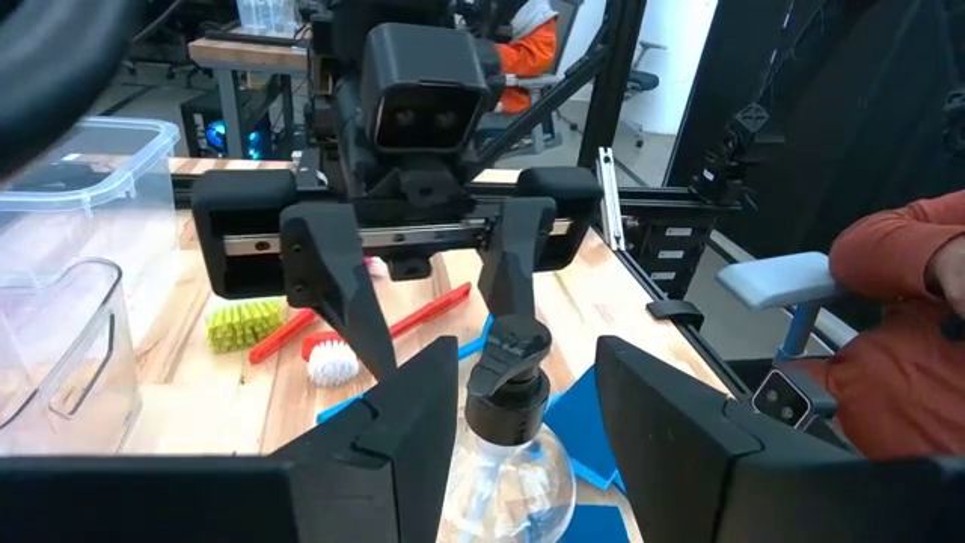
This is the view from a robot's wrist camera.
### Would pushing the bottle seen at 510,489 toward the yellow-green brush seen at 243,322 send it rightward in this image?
no

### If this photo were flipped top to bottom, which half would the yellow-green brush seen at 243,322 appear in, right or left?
left

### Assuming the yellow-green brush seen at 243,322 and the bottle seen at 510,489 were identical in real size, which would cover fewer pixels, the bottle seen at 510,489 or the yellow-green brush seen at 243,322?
the yellow-green brush

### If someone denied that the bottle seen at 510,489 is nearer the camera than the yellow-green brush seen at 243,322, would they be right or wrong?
wrong

